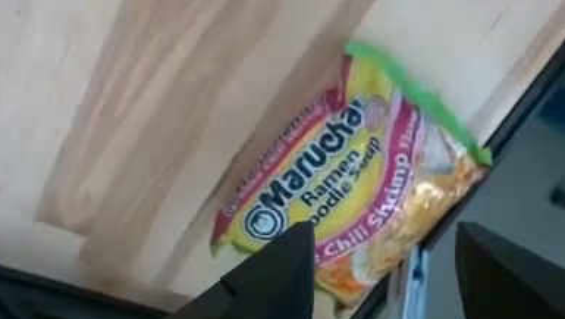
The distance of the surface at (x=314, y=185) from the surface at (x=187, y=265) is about 0.102 m.
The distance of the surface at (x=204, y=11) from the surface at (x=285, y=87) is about 0.058 m.
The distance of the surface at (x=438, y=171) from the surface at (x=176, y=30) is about 0.160 m.
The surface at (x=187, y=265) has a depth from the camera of 0.300 m.
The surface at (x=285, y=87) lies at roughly 0.262 m from the camera.
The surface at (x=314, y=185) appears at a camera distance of 0.255 m.
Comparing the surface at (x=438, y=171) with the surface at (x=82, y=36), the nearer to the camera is the surface at (x=82, y=36).
